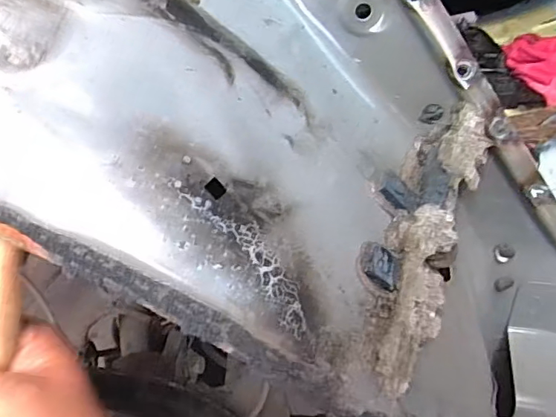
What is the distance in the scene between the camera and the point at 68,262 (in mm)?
234

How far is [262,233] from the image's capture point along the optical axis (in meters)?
0.25

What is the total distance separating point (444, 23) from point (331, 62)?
0.241 ft

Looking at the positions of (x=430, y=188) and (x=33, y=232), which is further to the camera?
(x=430, y=188)

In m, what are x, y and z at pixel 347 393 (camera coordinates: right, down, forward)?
(0.033, 0.088, 0.251)

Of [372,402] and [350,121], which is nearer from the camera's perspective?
[372,402]

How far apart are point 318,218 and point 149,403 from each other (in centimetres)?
41.8

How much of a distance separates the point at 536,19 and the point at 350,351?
0.90 meters

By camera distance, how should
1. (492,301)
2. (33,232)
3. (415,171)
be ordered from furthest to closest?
(492,301) → (415,171) → (33,232)

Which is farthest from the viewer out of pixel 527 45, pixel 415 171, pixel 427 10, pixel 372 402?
pixel 527 45

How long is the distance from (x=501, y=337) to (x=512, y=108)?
38.8 cm

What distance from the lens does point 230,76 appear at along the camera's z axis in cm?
27.8

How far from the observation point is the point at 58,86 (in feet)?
0.78

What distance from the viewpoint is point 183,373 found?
25.75 inches

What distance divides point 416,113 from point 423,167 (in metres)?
0.04

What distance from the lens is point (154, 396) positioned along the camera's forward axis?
23.25 inches

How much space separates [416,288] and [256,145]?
11.2 centimetres

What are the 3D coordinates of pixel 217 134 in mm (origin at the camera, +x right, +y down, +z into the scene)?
(-31, -37, 260)

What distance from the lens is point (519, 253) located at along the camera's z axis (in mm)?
388

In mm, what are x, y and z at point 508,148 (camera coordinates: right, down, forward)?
(149, -39, 333)

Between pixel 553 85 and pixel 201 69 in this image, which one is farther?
pixel 553 85

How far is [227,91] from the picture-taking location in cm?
27.3

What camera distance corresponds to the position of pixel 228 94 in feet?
0.90
